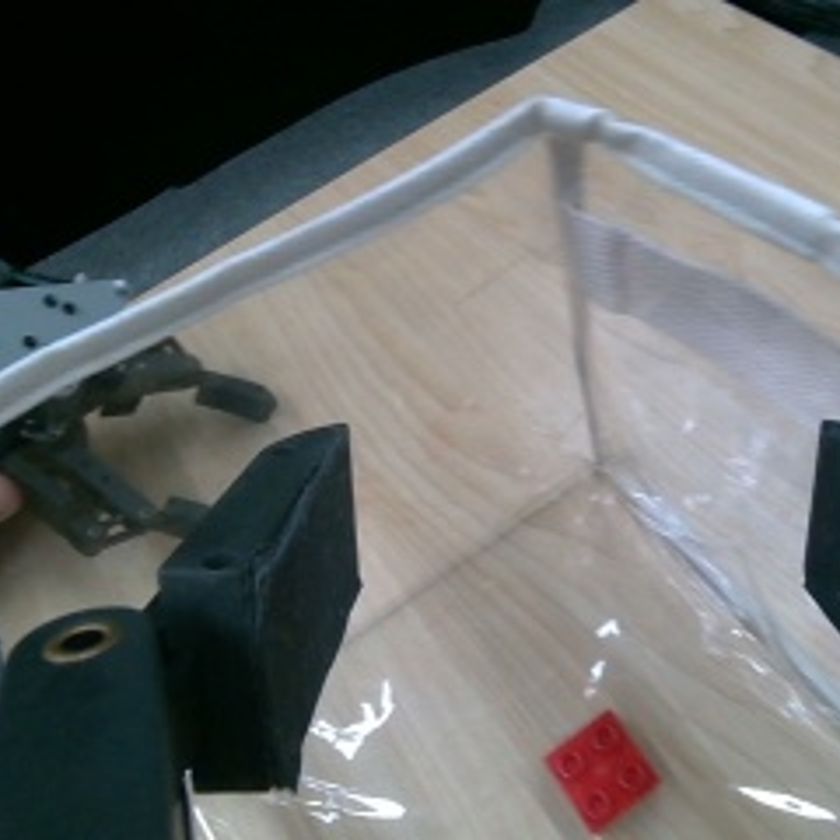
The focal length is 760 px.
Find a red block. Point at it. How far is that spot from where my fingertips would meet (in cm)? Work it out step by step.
Where the fingertips would meet: pixel (576, 465), depth ≈ 11.2 cm
Red block: pixel (603, 771), depth ≈ 27.5 cm
Forward = object depth − fingertip depth = 27.5 − 11.2 = 16.3 cm
Right of the fingertips ≈ 2.3 cm
Down from the fingertips ≈ 12.1 cm
Distance = √(forward² + right² + down²) = √(16.3² + 2.3² + 12.1²) = 20.4 cm
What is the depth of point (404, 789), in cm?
30.2
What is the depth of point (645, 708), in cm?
30.4
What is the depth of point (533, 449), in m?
0.376
